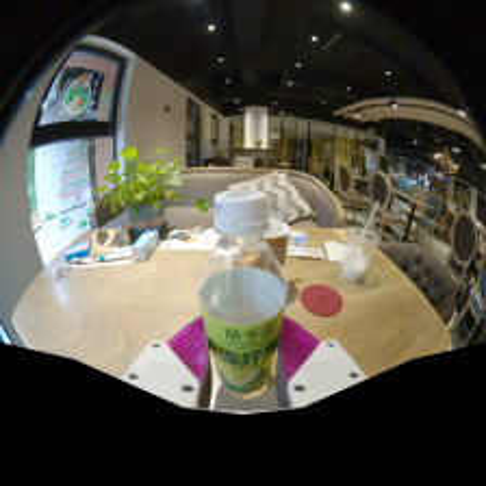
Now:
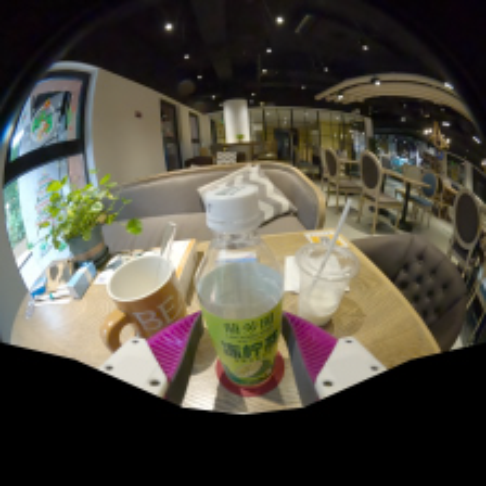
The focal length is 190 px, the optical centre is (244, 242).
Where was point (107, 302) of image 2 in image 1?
[183, 262]
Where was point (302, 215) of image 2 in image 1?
[321, 221]
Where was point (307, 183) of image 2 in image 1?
[327, 193]
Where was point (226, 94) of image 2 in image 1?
[249, 100]
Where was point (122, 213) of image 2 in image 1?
hidden
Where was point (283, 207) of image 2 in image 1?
[305, 212]
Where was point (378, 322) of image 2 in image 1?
[390, 284]
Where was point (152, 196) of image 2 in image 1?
[184, 187]
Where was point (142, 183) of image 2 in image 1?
hidden
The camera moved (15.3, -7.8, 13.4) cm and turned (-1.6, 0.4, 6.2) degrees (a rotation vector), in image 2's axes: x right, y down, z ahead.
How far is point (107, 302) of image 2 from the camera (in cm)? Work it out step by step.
In image 1: (183, 262)
Lens distortion: too large to triangulate
Depth ≈ 31.5 cm
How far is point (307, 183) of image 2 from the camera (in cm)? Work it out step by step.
In image 1: (327, 193)
Lens distortion: too large to triangulate
Depth ≈ 104.9 cm
